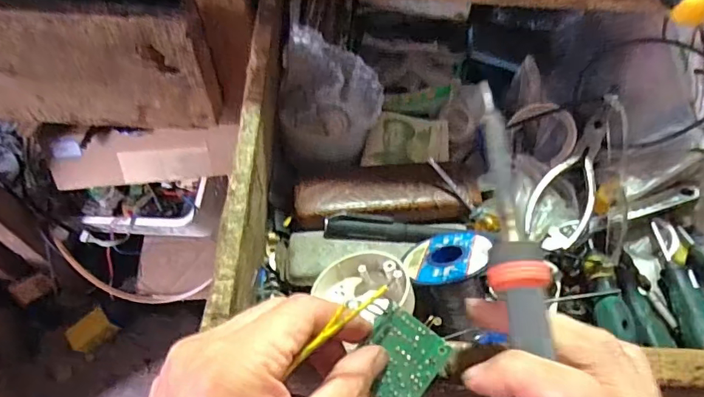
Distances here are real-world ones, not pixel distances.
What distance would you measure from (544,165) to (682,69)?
0.141 m

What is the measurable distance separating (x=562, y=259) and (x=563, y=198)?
51mm

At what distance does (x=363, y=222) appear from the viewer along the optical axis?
1.204 feet

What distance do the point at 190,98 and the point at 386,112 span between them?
6.99 inches

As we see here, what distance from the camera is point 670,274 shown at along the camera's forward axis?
1.215ft

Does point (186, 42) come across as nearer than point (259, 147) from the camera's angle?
No

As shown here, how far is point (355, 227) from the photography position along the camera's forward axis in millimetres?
367

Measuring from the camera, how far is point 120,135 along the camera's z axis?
2.299ft

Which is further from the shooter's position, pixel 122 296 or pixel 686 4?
pixel 122 296

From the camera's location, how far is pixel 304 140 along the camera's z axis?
15.95 inches

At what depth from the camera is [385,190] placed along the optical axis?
0.384m

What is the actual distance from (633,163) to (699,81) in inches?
3.26

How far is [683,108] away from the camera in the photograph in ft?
1.264

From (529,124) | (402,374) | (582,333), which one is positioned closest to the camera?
(582,333)

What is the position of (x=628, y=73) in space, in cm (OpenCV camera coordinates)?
(23.8, -10.8, 41.9)

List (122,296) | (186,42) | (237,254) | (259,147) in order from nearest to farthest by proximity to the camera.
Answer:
1. (237,254)
2. (259,147)
3. (186,42)
4. (122,296)

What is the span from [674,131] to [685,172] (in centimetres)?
4.0

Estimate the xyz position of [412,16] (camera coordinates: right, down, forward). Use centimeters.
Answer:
(5.5, -16.7, 44.5)

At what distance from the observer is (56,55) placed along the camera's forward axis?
399mm

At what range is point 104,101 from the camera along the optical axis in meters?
0.448

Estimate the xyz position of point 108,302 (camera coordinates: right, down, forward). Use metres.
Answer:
(-0.499, 0.212, 0.995)

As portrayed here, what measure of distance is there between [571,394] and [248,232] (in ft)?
0.713

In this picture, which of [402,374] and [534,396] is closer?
[534,396]
